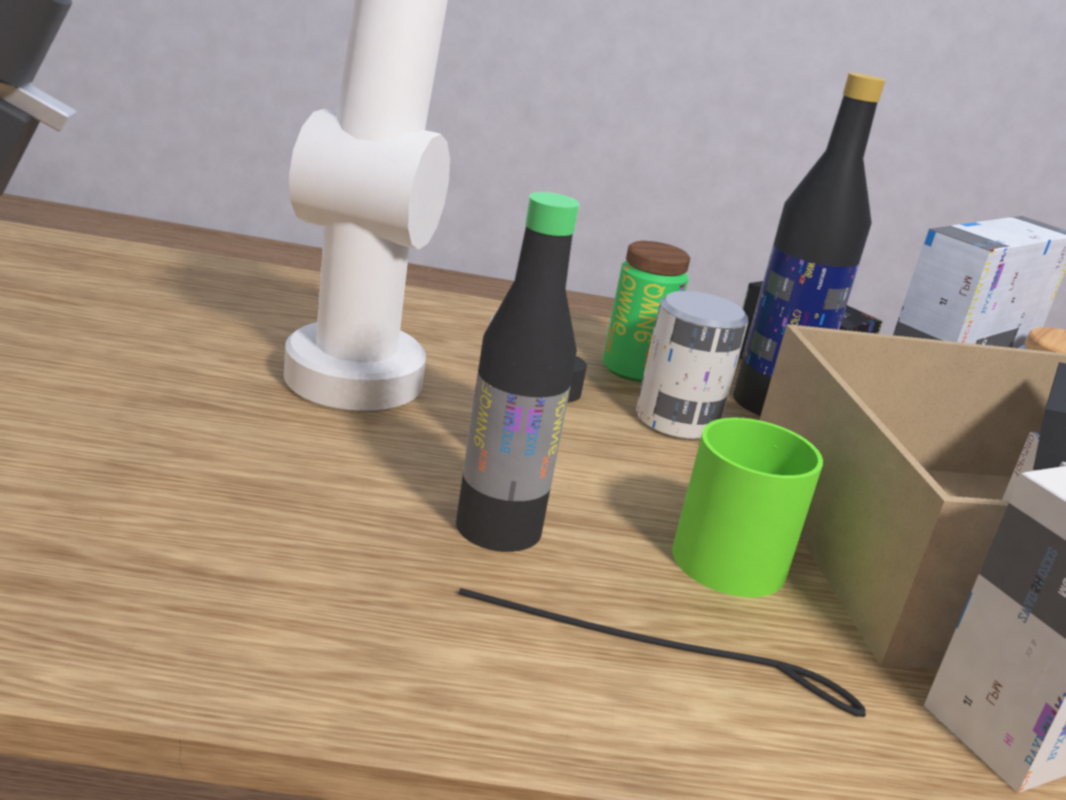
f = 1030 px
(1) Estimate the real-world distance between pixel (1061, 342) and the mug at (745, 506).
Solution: around 0.45 meters
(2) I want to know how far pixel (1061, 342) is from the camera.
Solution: around 0.92 meters
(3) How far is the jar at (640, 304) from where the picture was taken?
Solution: around 0.93 meters
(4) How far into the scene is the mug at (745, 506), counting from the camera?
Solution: around 0.65 meters
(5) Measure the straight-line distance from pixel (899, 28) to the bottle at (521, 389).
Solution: around 2.41 meters
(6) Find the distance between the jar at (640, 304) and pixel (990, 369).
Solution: around 0.30 meters
